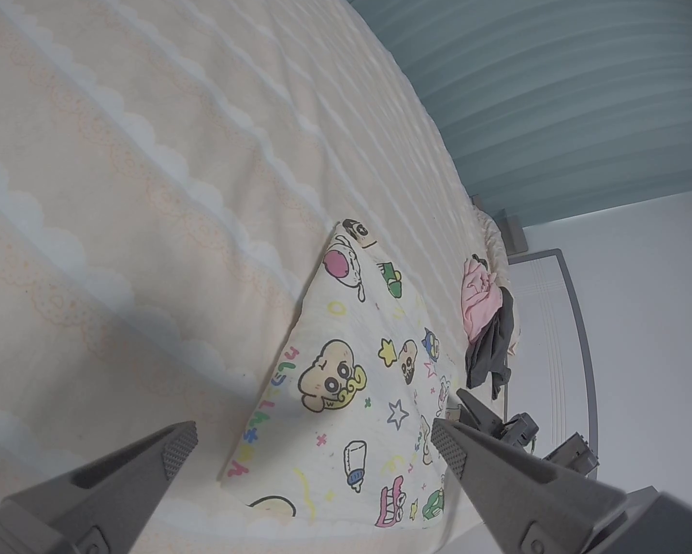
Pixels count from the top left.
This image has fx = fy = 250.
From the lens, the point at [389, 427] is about 162 millimeters away.
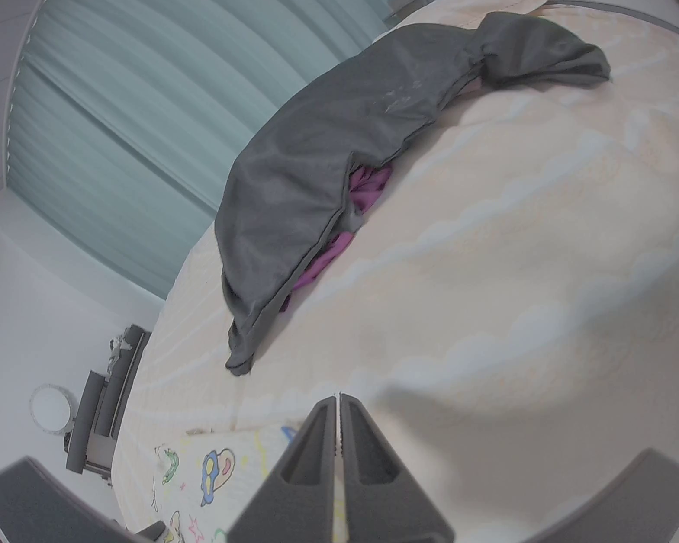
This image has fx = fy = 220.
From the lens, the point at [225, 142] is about 1157 millimeters away.
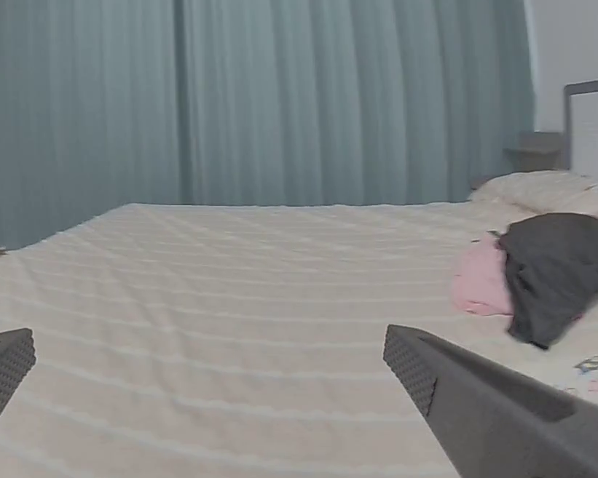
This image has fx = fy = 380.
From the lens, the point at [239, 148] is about 1767 millimeters away.
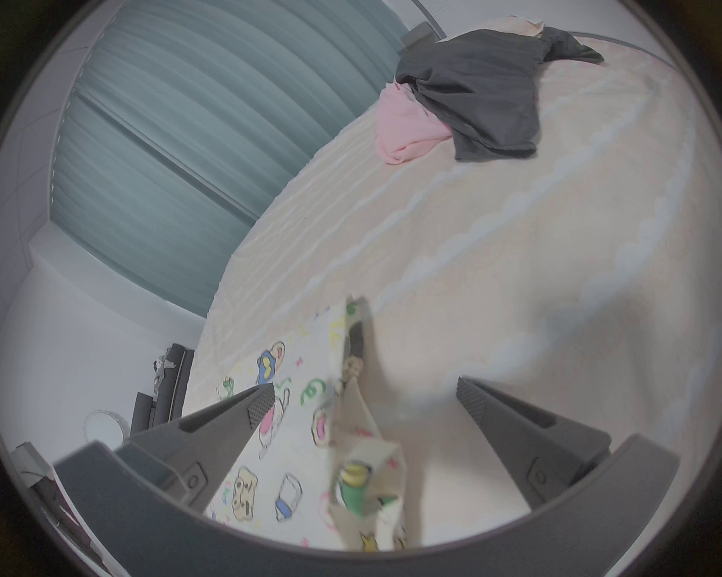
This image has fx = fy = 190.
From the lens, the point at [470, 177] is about 141 millimeters away.
